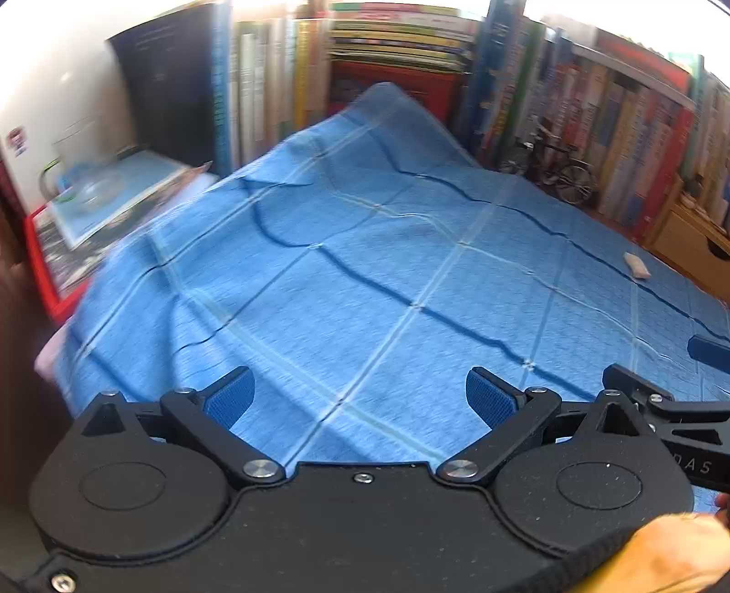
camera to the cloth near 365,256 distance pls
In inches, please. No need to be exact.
about 13 in
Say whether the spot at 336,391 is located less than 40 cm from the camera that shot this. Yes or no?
yes
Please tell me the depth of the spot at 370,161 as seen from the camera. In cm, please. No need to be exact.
about 43 cm
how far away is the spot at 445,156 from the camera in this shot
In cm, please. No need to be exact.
about 48 cm
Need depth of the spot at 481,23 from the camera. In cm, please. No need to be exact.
about 35 cm
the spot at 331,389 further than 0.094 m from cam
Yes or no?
yes
